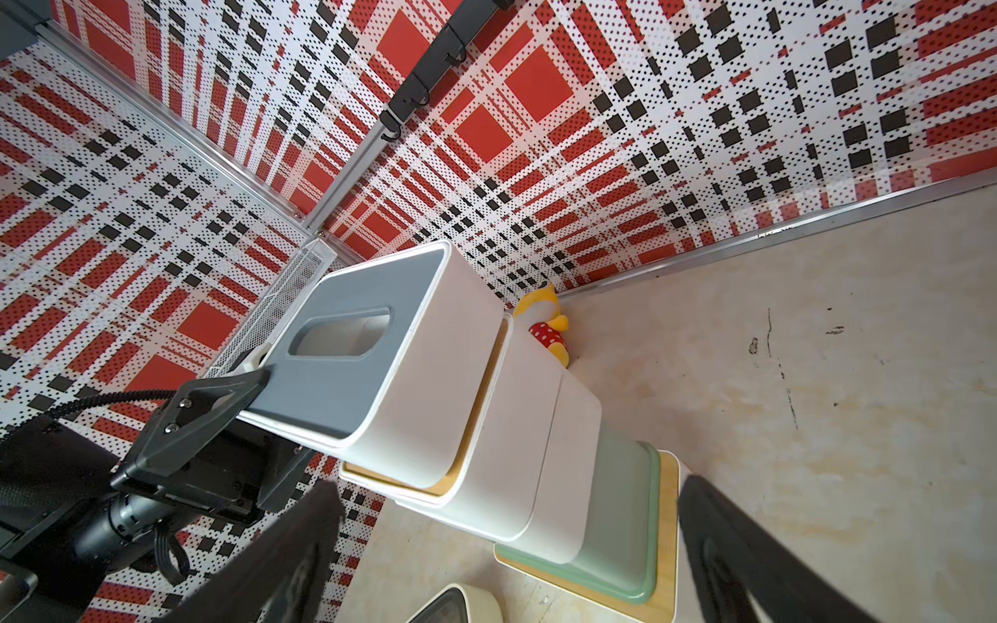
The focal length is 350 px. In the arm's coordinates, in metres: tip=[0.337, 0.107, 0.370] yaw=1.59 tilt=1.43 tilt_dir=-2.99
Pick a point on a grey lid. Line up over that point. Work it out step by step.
Grey lid: pixel (377, 367)
Where the gripper would land: below the image
Error right in the image ≈ -0.072 m
Error up in the image ≈ 0.077 m
Image right, in the arm's axes = (cos(yaw), sin(yaw)) = (cos(1.59), sin(1.59)) = (-0.019, 1.000)
Image up, in the arm's axes = (-sin(yaw), cos(yaw)) = (-1.000, -0.019)
Move = error right · image right + error up · image up = -0.072 · (-0.019, 1.000) + 0.077 · (-1.000, -0.019) = (-0.076, -0.073) m
New position = tip + move = (0.337, 0.107) + (-0.076, -0.073) = (0.261, 0.034) m
Distance to move = √((-0.076)² + (-0.073)²) = 0.105 m
Already lined up (within 0.02 m)? 0.105 ≥ 0.02, so no
